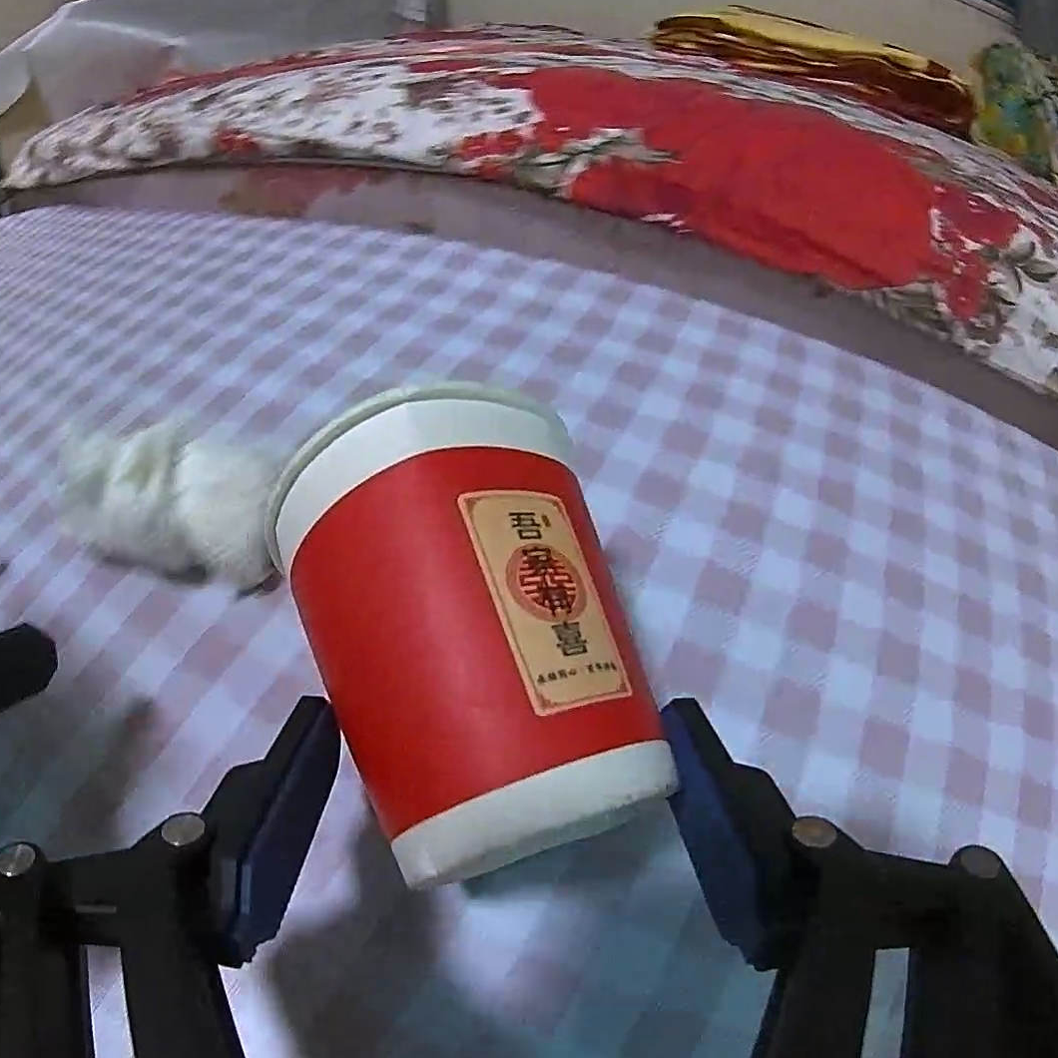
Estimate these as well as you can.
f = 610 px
<question>Can you tell how far the checked table near 887,559 is from the camera? Answer in meters.</question>
<answer>0.171</answer>
<question>Could you tell me the width of the red paper cup near 463,620? Answer in meters.</question>
<answer>0.058</answer>
<question>What is the true 3D distance from the red paper cup near 463,620 to the checked table near 887,559? Answer in meters.</question>
<answer>0.152</answer>
